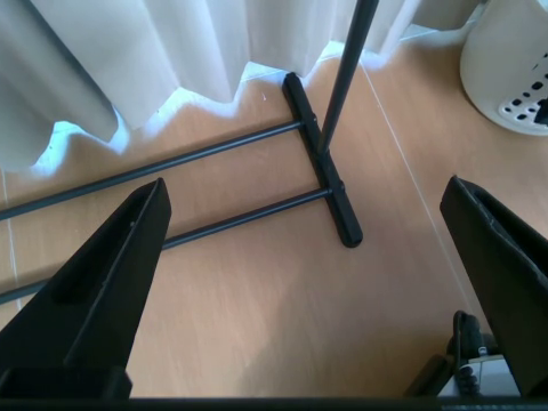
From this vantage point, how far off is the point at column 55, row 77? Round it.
about 58 cm
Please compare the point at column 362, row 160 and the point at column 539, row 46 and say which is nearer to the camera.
the point at column 539, row 46
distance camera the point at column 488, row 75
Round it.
about 75 cm
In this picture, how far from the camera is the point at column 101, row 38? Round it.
about 56 cm
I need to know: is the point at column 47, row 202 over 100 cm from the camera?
no
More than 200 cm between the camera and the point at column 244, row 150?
no
